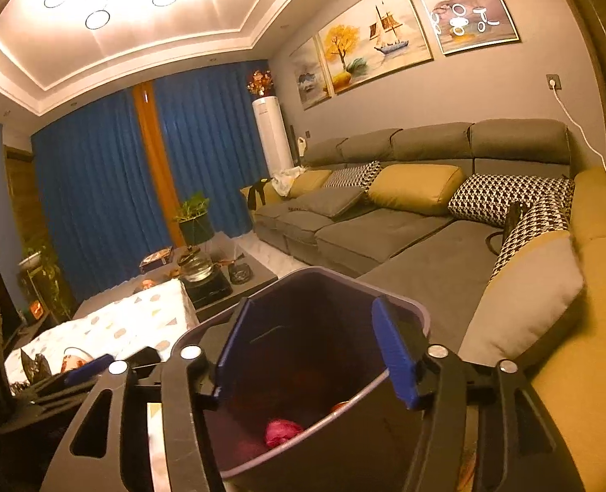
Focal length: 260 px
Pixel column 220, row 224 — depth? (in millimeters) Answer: Maybe 3196 mm.
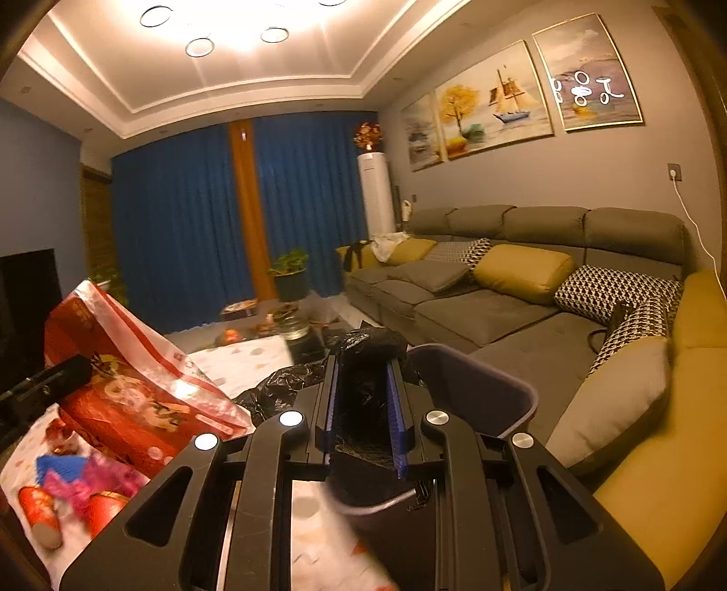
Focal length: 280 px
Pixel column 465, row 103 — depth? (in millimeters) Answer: Maybe 1845 mm.
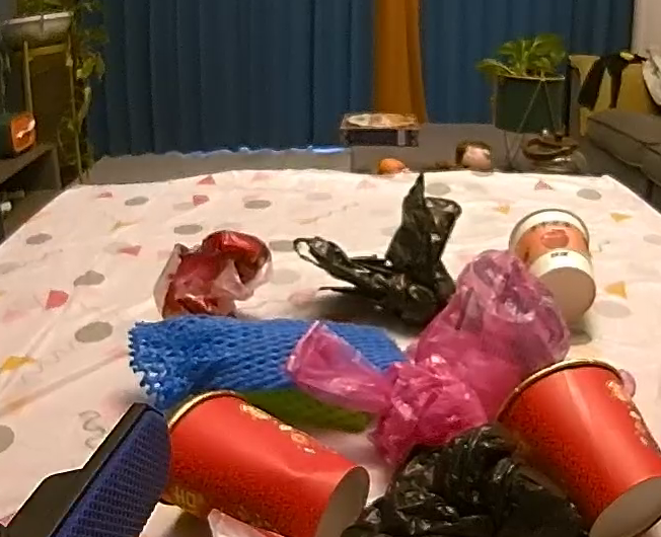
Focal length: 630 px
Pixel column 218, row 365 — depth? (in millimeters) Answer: Maybe 361 mm.
